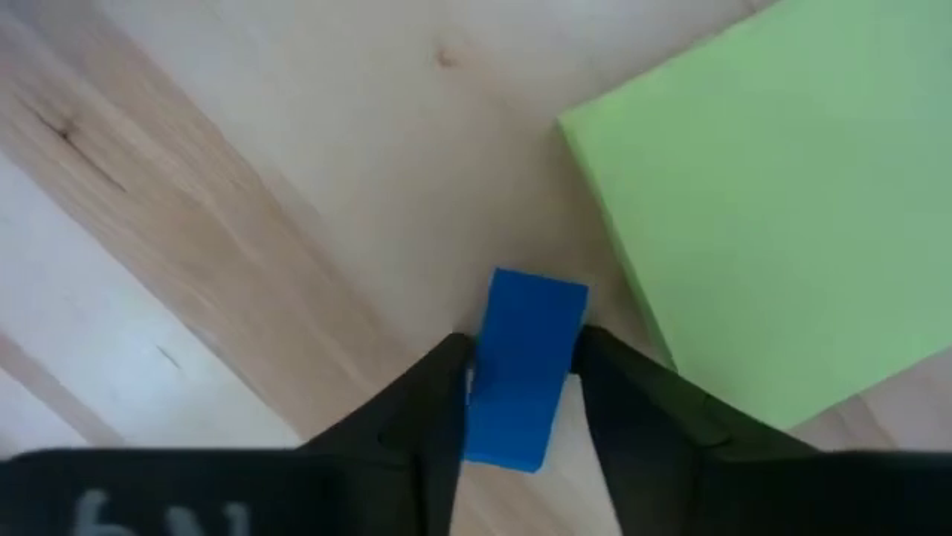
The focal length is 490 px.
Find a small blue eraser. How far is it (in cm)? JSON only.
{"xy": [524, 350], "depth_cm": 9.4}
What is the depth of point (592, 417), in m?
0.097
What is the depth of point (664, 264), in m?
0.091
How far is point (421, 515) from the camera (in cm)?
6.2
